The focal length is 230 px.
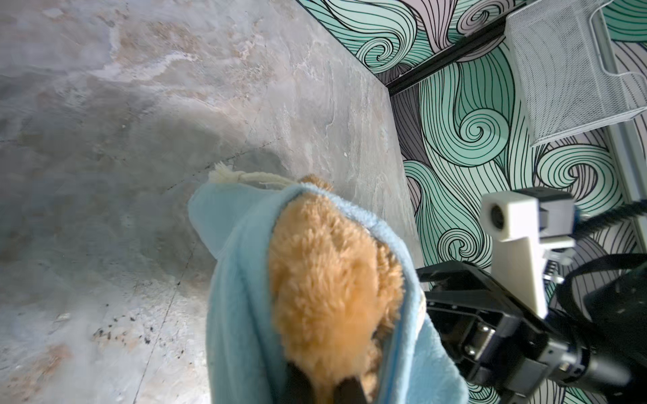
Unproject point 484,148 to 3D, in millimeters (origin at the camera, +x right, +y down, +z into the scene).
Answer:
(448, -151, 613)

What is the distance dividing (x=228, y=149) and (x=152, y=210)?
0.091m

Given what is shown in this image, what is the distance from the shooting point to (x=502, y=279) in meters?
0.197

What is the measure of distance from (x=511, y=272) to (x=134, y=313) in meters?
0.288

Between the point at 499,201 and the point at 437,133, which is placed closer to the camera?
the point at 499,201

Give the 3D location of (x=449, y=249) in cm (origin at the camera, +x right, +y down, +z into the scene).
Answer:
(38.5, 11.4, 66.7)

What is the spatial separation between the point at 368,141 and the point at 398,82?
353mm

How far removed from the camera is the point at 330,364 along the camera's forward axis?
0.064 meters

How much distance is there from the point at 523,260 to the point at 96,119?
328 millimetres

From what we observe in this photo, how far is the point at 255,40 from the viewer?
300 mm

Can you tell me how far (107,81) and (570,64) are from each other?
0.768m

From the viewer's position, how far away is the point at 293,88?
340 mm

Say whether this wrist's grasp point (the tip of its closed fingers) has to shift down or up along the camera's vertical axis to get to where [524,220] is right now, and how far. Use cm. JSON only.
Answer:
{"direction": "up", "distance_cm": 4.3}

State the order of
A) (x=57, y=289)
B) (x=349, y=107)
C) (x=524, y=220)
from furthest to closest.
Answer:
(x=349, y=107)
(x=524, y=220)
(x=57, y=289)

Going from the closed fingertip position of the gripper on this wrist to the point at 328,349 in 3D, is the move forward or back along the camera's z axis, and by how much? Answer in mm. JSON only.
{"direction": "back", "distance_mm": 29}

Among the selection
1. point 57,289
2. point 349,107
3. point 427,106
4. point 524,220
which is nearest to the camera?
point 57,289

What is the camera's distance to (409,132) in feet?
2.389

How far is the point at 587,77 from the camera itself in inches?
18.13

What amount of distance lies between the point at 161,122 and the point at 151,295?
13.1 cm

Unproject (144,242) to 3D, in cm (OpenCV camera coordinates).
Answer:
(-12.9, 2.4, 16.8)

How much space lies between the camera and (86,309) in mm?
139

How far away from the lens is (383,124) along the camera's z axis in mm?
608

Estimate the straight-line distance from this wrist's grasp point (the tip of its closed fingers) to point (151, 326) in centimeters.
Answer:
13.9

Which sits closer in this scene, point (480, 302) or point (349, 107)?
point (480, 302)

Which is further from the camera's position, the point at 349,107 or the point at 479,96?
the point at 479,96

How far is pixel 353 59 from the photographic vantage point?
1.782 feet

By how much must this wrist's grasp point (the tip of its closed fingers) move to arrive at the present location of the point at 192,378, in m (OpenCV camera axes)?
(-0.096, 0.071, 0.080)
